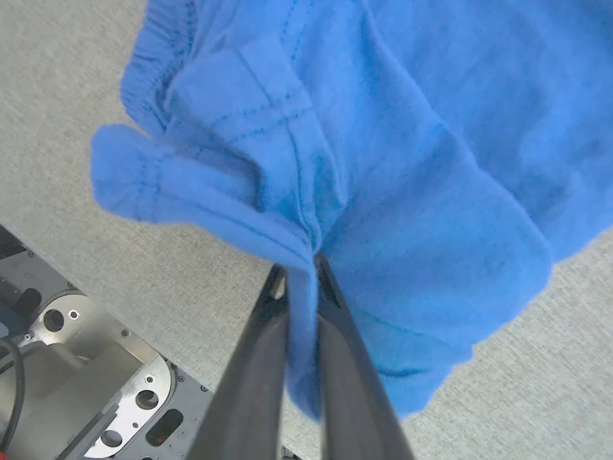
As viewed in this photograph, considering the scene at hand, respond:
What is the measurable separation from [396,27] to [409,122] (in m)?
0.034

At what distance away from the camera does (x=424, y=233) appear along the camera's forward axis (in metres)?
0.118

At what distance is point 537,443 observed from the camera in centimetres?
14.5

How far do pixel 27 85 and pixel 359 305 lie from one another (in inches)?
6.78

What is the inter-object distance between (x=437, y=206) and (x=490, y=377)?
0.082m

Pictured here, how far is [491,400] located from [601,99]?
5.01 inches

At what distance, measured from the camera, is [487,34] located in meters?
0.113

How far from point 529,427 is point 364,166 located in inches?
5.50

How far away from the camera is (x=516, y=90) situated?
115mm

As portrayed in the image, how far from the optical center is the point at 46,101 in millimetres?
130

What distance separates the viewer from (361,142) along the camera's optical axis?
0.386 ft

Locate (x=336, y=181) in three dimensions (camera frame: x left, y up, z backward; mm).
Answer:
(-11, 17, -113)

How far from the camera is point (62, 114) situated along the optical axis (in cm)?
13.0

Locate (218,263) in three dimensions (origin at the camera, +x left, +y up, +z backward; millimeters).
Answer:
(40, -15, -142)

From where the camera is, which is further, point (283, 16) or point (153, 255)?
point (153, 255)

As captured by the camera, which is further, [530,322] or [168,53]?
[530,322]

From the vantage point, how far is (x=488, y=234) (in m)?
0.117

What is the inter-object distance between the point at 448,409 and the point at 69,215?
0.637 feet

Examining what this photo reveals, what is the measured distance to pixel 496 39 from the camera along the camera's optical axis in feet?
0.370

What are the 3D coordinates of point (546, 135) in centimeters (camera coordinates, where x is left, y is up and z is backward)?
(-8.6, 3.4, -11.5)

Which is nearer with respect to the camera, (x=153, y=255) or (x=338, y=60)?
(x=338, y=60)
